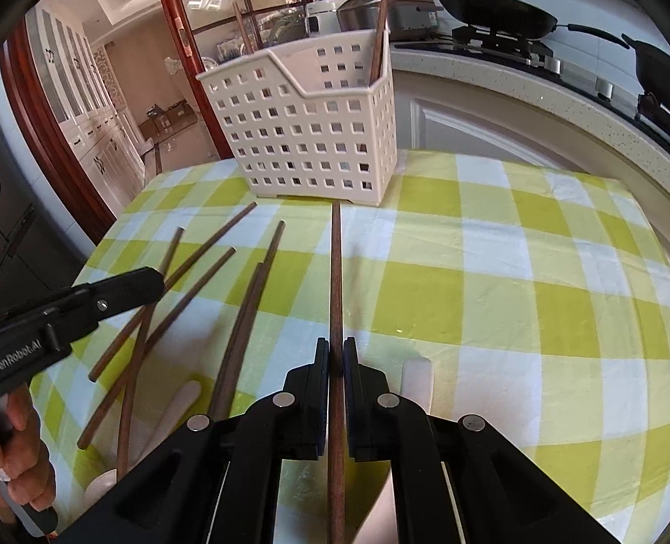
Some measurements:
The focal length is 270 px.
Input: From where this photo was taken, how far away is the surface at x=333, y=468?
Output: Roughly 9.8 cm
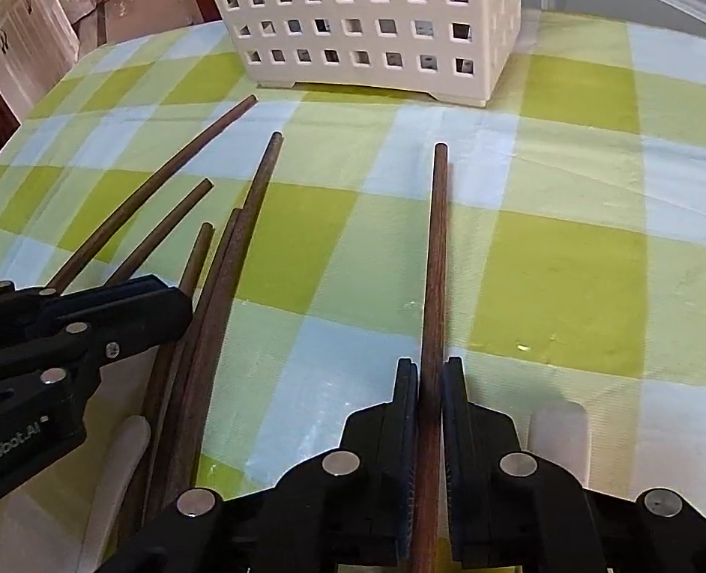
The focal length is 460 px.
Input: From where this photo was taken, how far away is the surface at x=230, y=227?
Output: Roughly 19.2 cm
